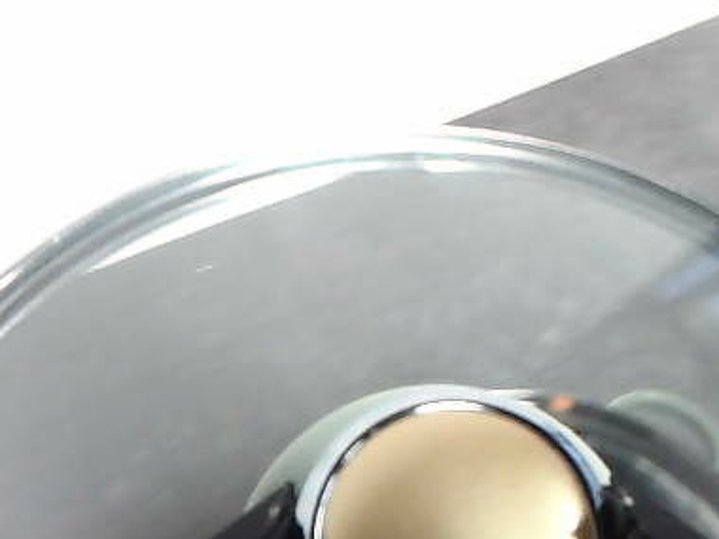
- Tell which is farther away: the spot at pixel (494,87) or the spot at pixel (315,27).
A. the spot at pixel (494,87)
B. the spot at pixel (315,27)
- A.
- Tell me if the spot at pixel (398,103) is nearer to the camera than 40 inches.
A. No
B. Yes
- B.
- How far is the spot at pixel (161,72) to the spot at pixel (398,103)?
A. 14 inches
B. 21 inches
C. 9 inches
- C.
